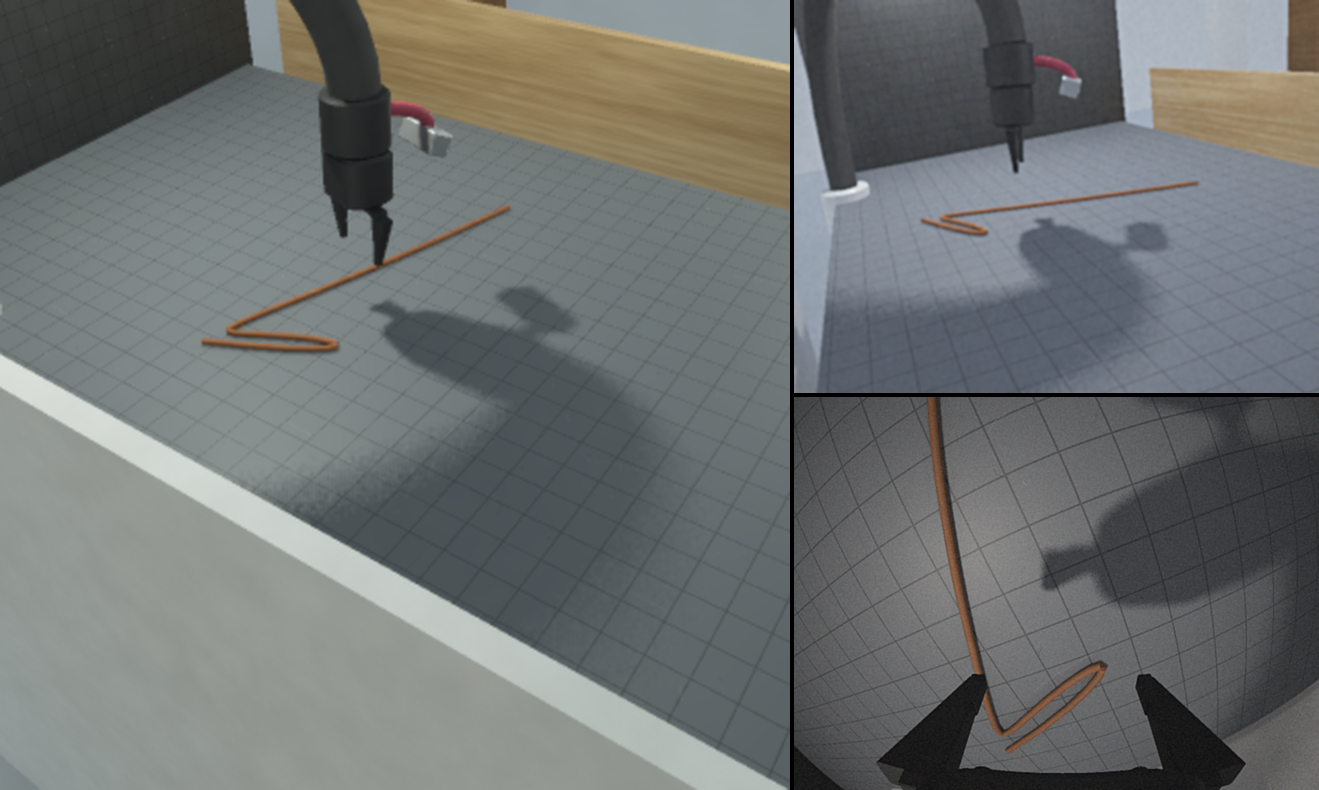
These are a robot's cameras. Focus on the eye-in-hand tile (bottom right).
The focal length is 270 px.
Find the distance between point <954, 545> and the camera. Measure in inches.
Estimated at 6.7 in.
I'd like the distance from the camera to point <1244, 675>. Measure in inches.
Roughly 9.2 in from the viewpoint.
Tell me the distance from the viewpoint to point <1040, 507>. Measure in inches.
6.6 in, roughly.
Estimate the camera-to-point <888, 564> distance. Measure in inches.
The depth is 7.0 in.
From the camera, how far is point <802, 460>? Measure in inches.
It's 5.4 in away.
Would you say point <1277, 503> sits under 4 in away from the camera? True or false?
False.
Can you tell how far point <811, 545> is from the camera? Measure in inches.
About 6.5 in from the camera.
